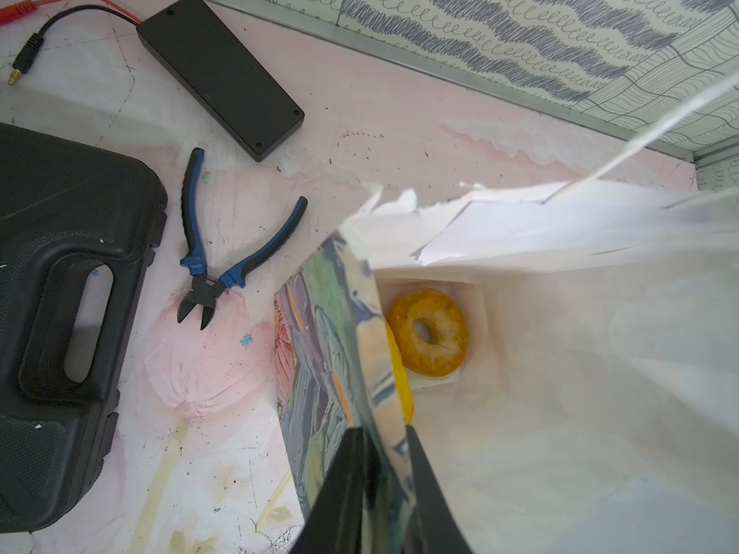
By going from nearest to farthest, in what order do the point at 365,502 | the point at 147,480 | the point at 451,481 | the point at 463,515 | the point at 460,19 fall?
the point at 365,502
the point at 463,515
the point at 451,481
the point at 147,480
the point at 460,19

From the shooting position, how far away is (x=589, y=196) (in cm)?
9.7

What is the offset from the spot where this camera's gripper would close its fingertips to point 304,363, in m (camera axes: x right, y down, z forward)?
(-0.036, -0.007, 0.064)

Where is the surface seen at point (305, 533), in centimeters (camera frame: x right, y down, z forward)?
(-1.2, 4.6, 6.1)

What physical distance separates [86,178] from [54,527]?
0.793 ft

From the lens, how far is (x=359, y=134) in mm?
360

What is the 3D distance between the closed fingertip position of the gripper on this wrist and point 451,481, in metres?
0.15

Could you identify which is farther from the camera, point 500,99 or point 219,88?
point 500,99

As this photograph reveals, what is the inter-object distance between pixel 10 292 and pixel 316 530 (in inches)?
9.99

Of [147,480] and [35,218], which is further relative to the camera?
[147,480]

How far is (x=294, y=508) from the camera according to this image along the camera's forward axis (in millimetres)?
297

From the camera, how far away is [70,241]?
0.690ft

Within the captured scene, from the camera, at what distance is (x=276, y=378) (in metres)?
0.30

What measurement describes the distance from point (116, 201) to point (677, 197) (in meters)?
0.31

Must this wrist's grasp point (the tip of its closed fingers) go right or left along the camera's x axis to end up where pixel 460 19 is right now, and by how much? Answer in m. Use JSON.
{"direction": "right", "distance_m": 0.106}

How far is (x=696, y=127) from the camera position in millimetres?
550

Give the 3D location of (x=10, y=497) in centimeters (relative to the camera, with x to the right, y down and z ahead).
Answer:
(-20.9, 12.1, 19.0)

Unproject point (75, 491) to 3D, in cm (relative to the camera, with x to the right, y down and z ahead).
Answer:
(-19.0, 13.0, 20.9)

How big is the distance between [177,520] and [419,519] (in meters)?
0.30

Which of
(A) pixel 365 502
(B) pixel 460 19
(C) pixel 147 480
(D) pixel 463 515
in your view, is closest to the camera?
(A) pixel 365 502

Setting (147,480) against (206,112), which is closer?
(147,480)

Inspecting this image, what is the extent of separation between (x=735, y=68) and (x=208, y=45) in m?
0.69

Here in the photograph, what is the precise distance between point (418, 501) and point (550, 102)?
59.7 centimetres

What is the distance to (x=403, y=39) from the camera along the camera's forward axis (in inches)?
15.47

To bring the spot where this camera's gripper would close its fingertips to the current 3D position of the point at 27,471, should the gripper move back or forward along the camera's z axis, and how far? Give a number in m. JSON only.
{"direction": "forward", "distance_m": 0.097}

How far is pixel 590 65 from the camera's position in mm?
422

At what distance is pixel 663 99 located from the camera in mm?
480
